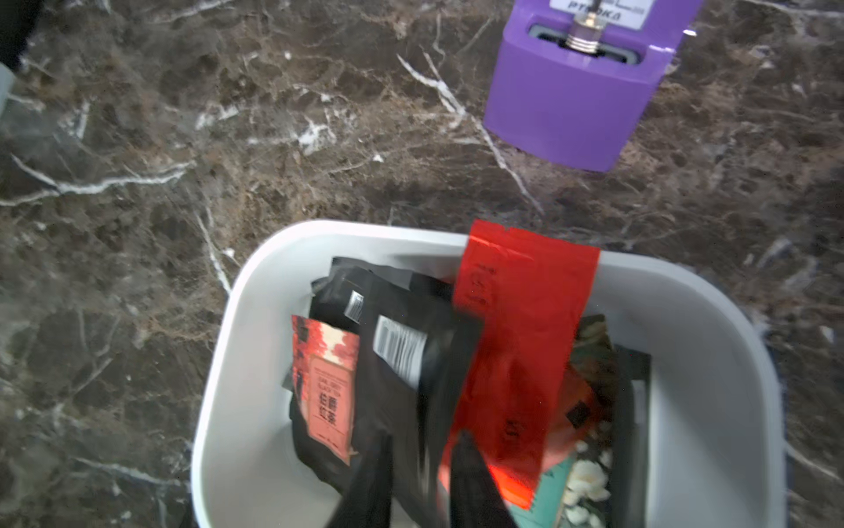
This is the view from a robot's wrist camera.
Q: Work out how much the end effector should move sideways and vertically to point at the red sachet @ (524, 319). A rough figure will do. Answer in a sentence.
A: The alignment correction needed for the red sachet @ (524, 319) in the gripper's own frame is 0.04 m right and 0.02 m up.
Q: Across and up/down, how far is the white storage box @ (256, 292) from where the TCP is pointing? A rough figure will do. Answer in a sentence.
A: To line the gripper up with the white storage box @ (256, 292), it should move 0.09 m left and 0.00 m up.
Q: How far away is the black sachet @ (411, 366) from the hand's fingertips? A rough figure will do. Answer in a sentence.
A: From the end effector fingertips to the black sachet @ (411, 366) it is 0.03 m.
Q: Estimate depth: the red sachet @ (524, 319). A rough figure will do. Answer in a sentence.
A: The distance from the camera to the red sachet @ (524, 319) is 0.12 m.
